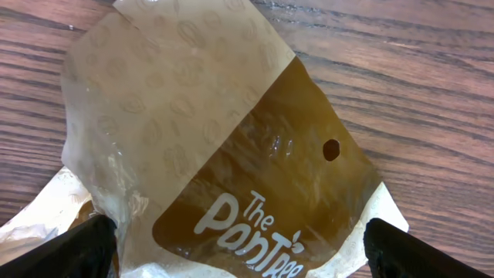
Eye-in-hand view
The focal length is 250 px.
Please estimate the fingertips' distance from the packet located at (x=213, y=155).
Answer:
approximately 3.4 centimetres
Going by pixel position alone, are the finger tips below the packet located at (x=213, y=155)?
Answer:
yes
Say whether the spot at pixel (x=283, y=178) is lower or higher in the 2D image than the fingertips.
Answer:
higher
